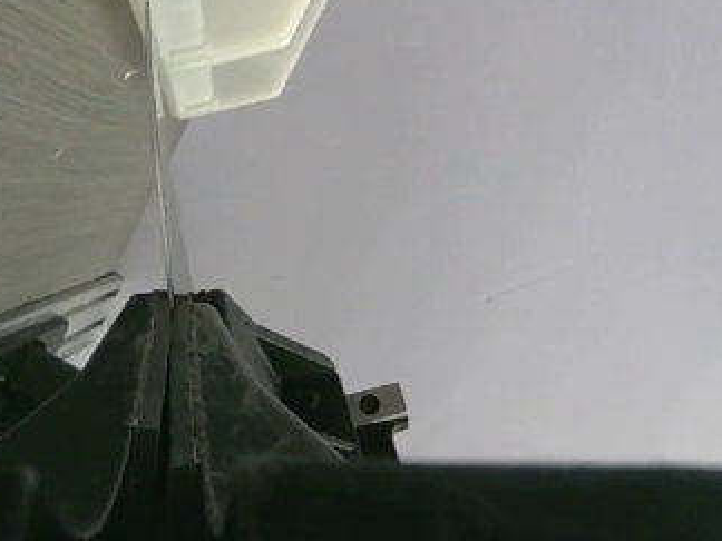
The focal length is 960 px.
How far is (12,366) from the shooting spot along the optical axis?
54.2cm

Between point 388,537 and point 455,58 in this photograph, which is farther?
point 455,58

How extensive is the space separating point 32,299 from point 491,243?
443mm

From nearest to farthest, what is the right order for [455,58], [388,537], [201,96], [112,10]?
[388,537]
[112,10]
[201,96]
[455,58]

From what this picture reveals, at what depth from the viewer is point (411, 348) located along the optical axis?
0.887m

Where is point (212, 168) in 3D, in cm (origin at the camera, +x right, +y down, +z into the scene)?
(-13.5, -9.3, 86.3)

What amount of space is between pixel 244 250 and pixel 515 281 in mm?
240

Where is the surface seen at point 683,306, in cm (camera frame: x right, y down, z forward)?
(26.9, 2.8, 89.4)

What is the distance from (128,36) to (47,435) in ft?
1.449

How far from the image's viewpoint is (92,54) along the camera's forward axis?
45.0 cm

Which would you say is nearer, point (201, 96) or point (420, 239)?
point (201, 96)

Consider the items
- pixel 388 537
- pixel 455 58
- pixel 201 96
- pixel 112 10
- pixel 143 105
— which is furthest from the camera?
pixel 455 58

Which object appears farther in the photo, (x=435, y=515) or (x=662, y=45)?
(x=662, y=45)

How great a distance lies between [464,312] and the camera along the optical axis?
887 mm

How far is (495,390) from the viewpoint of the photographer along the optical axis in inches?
35.19

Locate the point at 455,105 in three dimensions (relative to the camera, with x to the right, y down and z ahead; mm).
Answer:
(80, -147, 873)

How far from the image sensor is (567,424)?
0.898m

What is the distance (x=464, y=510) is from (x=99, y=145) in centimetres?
54.7

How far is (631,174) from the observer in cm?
88.5

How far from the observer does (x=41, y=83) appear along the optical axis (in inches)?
15.56

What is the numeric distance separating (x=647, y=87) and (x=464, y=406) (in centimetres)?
32.0

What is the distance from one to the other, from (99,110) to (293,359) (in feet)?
0.990

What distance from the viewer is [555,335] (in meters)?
0.892
